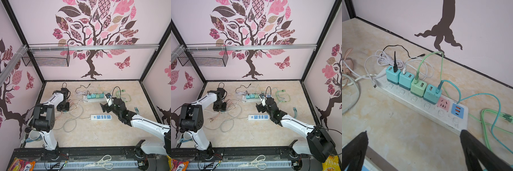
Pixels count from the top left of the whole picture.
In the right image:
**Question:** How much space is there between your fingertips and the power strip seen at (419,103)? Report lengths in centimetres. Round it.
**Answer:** The gap is 18 cm.

